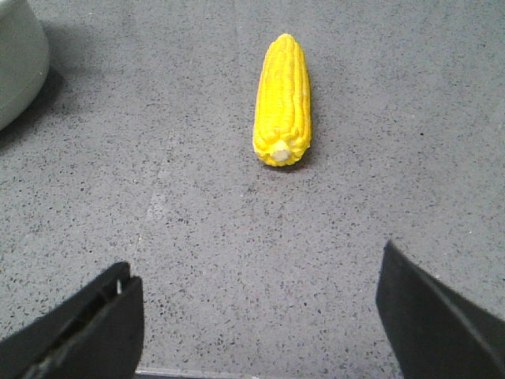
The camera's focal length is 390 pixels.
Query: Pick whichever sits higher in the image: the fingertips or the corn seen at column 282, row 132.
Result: The corn seen at column 282, row 132
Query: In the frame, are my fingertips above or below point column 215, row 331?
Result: Above
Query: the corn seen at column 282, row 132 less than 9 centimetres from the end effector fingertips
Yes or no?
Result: No
